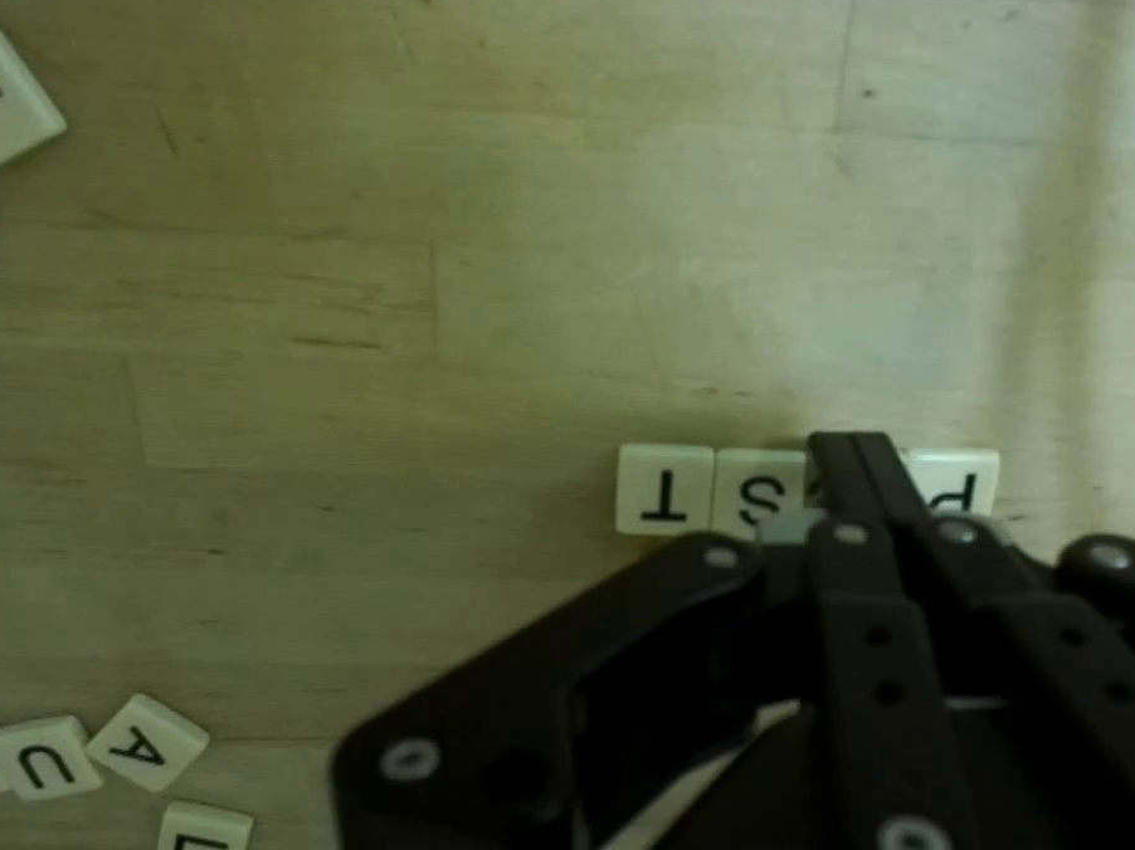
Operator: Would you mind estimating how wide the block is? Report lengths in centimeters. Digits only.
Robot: 1.9
